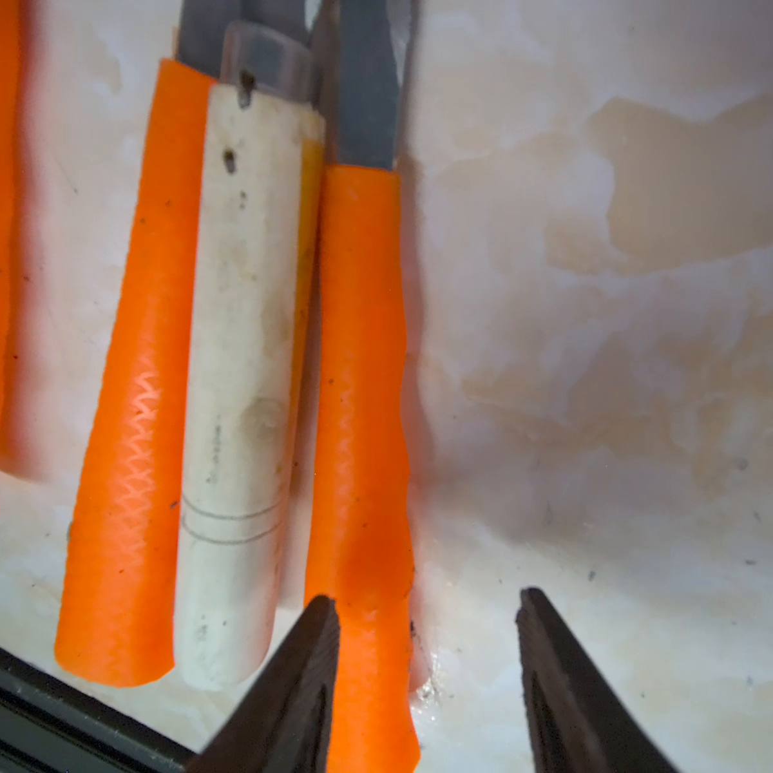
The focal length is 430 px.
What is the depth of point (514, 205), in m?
0.088
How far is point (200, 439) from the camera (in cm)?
9.2
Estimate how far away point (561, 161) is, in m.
0.085
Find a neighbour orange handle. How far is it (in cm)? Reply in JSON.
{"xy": [114, 629], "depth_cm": 11.1}
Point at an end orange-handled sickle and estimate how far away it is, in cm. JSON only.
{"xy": [359, 567], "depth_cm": 10.2}
